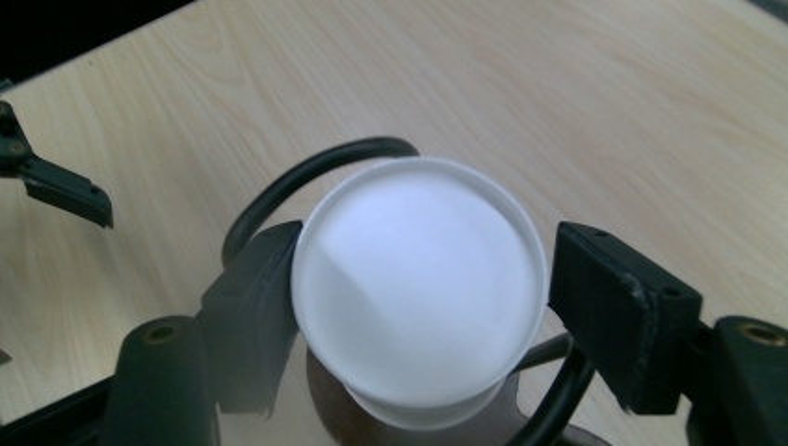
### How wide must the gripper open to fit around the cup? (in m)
0.059 m

